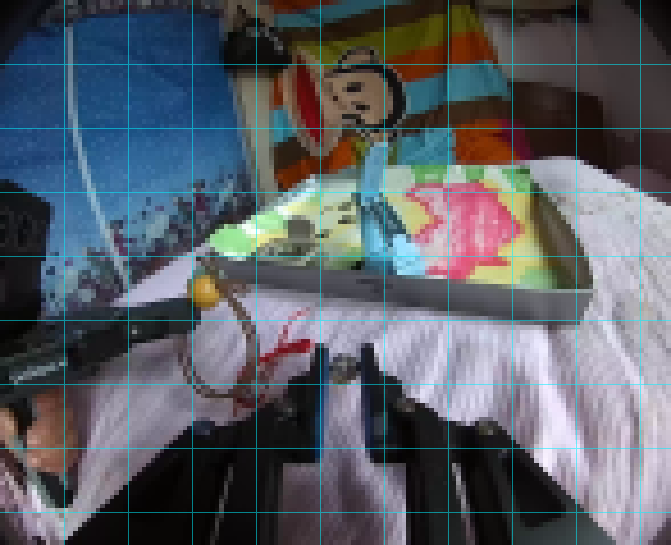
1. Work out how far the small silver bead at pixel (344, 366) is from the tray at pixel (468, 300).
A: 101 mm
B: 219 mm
A: 101 mm
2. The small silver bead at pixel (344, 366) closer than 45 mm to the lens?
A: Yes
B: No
B: No
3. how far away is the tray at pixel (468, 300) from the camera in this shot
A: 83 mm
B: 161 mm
B: 161 mm
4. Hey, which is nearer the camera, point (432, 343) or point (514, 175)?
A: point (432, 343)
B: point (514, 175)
A: point (432, 343)
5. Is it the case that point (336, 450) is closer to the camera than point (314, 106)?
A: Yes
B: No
A: Yes
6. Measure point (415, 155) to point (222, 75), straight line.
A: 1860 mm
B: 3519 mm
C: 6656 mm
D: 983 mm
D: 983 mm
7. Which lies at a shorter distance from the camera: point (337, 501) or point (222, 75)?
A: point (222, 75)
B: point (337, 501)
B: point (337, 501)
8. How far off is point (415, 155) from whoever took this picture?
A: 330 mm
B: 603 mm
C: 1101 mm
C: 1101 mm
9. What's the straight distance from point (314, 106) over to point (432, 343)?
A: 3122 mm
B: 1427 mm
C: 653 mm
B: 1427 mm
